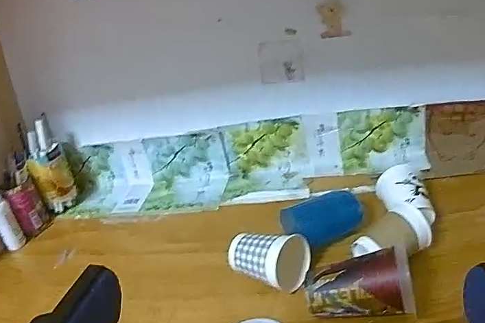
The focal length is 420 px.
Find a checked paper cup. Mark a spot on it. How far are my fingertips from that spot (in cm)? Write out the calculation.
Where the fingertips would meet: pixel (299, 261), depth ≈ 12.9 cm
Checked paper cup: pixel (271, 260), depth ≈ 46.8 cm
Forward = object depth - fingertip depth = 46.8 - 12.9 = 33.9 cm
Right of the fingertips ≈ -2.9 cm
Down from the fingertips ≈ 9.5 cm
Straight-line distance = √(forward² + right² + down²) = √(33.9² + (-2.9)² + 9.5²) = 35.3 cm
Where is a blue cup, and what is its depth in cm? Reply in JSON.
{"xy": [322, 218], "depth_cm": 54.7}
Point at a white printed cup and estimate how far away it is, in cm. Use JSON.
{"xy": [406, 194], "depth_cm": 55.1}
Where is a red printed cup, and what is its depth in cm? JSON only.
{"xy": [363, 284], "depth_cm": 40.9}
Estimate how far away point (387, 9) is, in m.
0.638
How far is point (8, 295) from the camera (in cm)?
51.9
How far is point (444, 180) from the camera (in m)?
0.666
